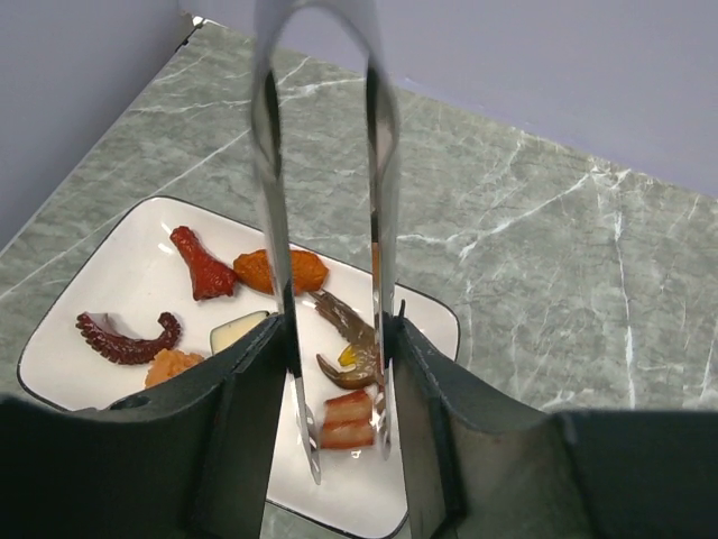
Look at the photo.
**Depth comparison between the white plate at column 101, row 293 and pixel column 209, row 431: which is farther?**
white plate at column 101, row 293

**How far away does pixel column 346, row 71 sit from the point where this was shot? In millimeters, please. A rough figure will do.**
437

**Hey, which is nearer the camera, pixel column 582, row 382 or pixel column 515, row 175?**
pixel column 582, row 382

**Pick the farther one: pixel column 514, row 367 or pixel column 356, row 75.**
pixel column 356, row 75

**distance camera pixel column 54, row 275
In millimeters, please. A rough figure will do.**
316

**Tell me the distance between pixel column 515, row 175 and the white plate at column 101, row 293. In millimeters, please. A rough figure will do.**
348

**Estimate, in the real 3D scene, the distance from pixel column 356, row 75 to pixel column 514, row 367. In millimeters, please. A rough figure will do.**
312

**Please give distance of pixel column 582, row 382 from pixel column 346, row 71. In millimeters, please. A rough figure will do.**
353

